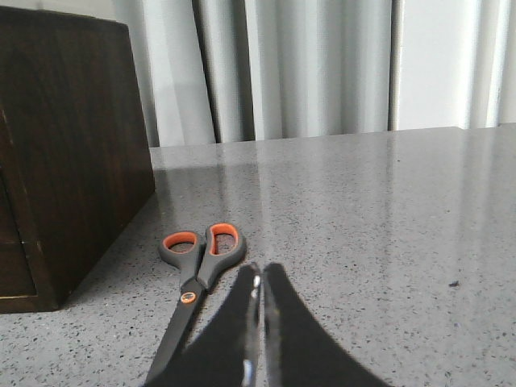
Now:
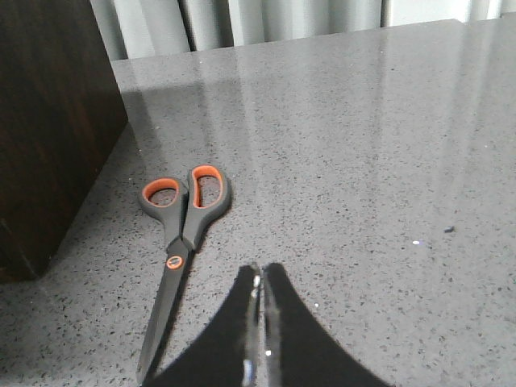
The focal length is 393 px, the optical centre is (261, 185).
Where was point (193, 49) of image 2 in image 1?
[219, 142]
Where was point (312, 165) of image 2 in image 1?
[322, 229]
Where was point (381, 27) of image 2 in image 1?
[388, 130]
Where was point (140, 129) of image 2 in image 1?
[165, 197]
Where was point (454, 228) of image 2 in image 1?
[458, 283]
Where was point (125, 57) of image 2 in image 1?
[157, 146]
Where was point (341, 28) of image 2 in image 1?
[352, 130]
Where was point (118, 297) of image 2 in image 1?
[131, 327]
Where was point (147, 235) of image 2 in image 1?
[163, 278]
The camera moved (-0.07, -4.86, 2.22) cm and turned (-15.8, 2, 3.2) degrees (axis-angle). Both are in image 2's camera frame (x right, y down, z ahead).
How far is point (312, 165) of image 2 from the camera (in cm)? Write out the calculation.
Same point in image 1: (322, 229)
Lens distortion: small
Corrected for the turn = (322, 229) rotated by (15.8, -2, -3.2) degrees = (308, 117)
Parallax in y = 117 - 165 = -48 px
Pixels from centre = 117 - 185 = -68 px
Depth = (focal length * move down - pixels from centre * move ahead) / parallax = (393 * (-4.86) - (-68) * 2.22) / (-48) = (-1909.98 - (-150.96)) / (-48) = -1759.02 / (-48) = 36.6 cm
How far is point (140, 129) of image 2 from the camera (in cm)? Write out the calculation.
Same point in image 1: (165, 197)
Lens distortion: small
Corrected for the turn = (165, 197) rotated by (15.8, -2, -3.2) degrees = (145, 92)
Parallax in y = 92 - 129 = -37 px
Pixels from centre = 92 - 185 = -93 px
Depth = (focal length * move down - pixels from centre * move ahead) / parallax = (393 * (-4.86) - (-93) * 2.22) / (-37) = (-1909.98 - (-206.46)) / (-37) = -1703.52 / (-37) = 46.0 cm
